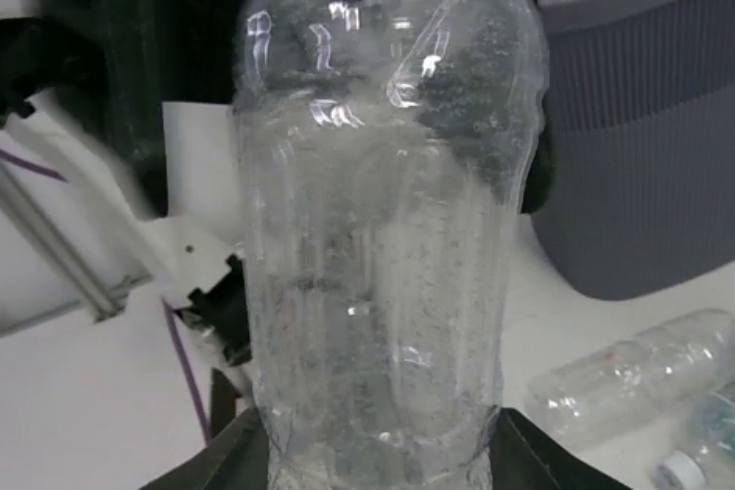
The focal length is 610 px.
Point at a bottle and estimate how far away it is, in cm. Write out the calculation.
Pixel: (611, 392)
Edge pixels: (641, 331), (672, 403)
Size in pixels = √((672 − 641)² + (403 − 331)²) = 78 px
True size ≈ 6.2 cm
Depth = focal length × true size / size in pixels = 610 × 6.2 / 78 = 48.5 cm
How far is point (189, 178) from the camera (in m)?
0.851
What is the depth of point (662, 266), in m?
0.581
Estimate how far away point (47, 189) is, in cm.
74.2
